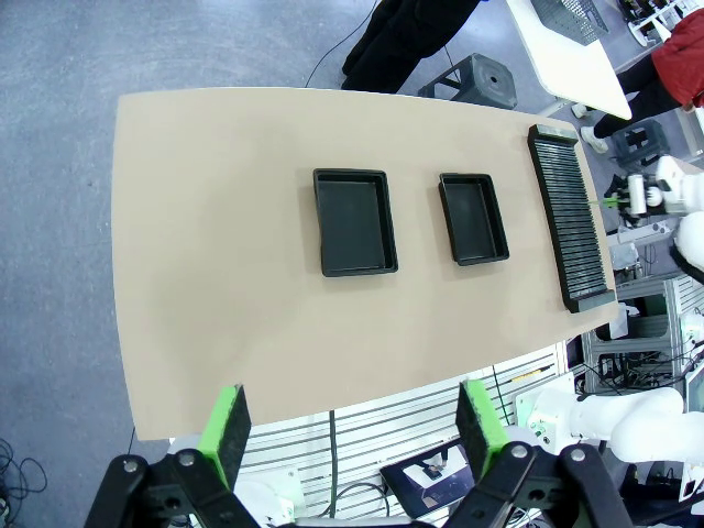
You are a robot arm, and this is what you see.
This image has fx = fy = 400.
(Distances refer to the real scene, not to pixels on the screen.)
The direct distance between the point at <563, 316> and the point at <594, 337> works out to 1.38 m.
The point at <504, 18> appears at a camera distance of 2.37 m.
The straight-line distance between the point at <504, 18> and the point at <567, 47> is 1.68 m.
